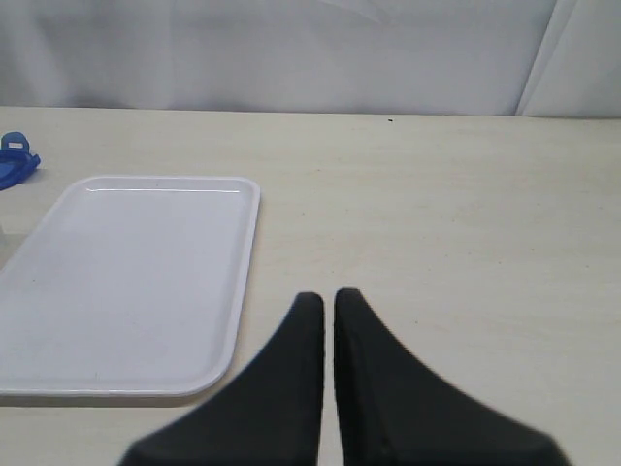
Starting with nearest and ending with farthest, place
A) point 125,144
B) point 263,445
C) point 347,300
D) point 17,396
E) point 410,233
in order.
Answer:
point 263,445 < point 347,300 < point 17,396 < point 410,233 < point 125,144

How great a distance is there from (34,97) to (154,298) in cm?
47.0

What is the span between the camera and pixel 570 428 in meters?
0.29

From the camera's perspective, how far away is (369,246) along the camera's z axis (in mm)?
431

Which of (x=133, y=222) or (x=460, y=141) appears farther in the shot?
(x=460, y=141)

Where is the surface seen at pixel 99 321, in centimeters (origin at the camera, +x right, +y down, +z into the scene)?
(-15.2, 7.8, 34.9)

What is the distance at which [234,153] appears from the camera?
57.3 cm

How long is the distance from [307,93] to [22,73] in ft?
1.28

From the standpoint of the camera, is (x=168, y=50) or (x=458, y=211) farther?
(x=168, y=50)

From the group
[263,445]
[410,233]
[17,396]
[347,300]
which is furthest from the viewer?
[410,233]

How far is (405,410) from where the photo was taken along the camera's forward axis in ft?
0.21

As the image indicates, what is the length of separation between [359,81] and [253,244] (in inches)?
13.10

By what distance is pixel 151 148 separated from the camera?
58.0 cm

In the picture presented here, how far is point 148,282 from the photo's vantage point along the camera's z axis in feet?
1.26

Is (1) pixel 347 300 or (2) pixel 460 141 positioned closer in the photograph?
(1) pixel 347 300

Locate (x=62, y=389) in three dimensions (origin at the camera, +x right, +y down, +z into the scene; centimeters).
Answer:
(-15.1, 10.8, 29.6)

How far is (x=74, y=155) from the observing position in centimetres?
56.1

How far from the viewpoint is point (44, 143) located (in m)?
0.59

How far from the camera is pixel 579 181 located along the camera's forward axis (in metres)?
0.54

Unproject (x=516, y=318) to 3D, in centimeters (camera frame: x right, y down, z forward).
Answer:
(15.7, 7.9, 36.4)

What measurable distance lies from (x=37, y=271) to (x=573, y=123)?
66.3 cm

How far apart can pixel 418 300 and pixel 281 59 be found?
40.3 cm

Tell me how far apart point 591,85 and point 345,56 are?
331 mm
